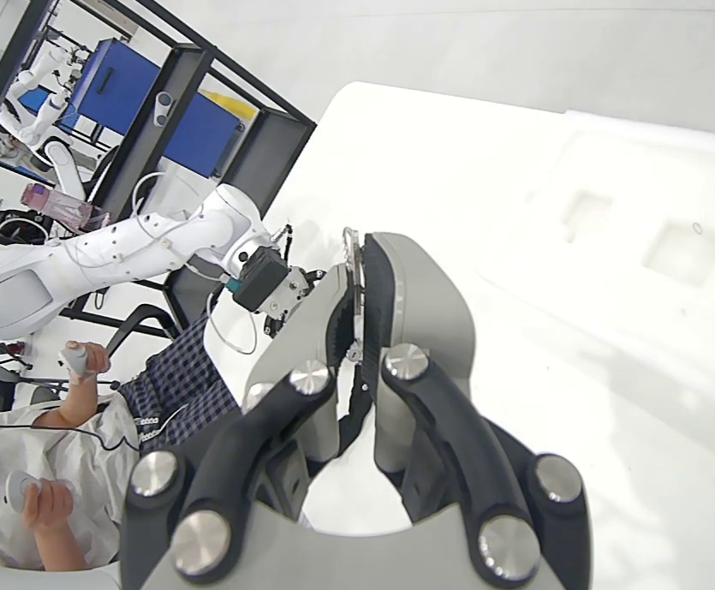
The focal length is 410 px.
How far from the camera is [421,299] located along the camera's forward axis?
102 millimetres

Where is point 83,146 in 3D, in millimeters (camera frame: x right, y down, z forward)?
(-2295, -1229, 3300)

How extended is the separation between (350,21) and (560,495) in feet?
8.083

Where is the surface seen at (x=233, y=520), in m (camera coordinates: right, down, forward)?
(-0.019, 0.034, 0.064)

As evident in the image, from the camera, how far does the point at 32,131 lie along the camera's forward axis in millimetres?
2434

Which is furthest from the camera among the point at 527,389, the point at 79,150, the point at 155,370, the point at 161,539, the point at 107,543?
the point at 79,150

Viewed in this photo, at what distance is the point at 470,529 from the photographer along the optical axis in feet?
0.207

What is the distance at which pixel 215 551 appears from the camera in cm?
6.0

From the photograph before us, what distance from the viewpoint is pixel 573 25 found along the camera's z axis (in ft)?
3.864

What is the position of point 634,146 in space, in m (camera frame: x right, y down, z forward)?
(0.265, -0.141, 0.365)

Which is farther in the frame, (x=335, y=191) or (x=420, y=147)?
(x=335, y=191)

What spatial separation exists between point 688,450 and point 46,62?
3393 millimetres

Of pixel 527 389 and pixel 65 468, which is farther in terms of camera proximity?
pixel 65 468

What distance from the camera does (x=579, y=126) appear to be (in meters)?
0.403

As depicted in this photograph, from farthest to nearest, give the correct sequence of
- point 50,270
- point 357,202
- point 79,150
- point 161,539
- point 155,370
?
point 79,150 → point 155,370 → point 357,202 → point 50,270 → point 161,539

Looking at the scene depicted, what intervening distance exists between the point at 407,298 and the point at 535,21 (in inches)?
63.55

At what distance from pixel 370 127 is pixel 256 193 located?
70.1 centimetres

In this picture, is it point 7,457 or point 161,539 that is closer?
point 161,539

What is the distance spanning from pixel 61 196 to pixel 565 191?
49.53 inches

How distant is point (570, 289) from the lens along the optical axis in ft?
1.243

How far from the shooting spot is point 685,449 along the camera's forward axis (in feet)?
1.057

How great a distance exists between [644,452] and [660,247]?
0.177 metres

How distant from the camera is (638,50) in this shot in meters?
1.023
